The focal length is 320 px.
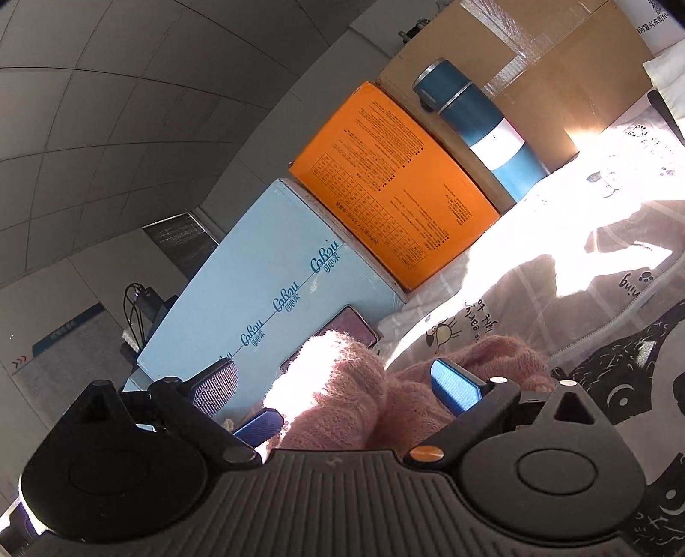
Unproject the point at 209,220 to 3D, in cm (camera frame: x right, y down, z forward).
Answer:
(-178.1, -95.3, 440.2)

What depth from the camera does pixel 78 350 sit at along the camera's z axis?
1.968 meters

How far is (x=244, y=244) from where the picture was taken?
1.566 ft

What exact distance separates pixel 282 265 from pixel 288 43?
10.898 ft

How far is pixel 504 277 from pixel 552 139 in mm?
264

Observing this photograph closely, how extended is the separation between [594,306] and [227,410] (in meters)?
0.588

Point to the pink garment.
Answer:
[343, 399]

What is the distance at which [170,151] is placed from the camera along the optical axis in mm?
2729

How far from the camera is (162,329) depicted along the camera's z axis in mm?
530

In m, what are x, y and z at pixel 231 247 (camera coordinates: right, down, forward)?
(-0.155, -0.059, 0.481)

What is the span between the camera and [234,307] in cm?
50.3

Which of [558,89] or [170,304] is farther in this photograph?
[170,304]

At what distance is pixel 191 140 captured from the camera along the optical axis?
9.525 feet

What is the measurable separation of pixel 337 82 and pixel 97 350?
12.869 ft

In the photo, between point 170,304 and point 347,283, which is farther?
point 170,304

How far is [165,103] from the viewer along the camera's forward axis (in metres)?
2.074

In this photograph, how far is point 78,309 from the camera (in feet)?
7.134

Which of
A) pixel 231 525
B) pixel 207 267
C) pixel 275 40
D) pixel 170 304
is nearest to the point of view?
pixel 231 525
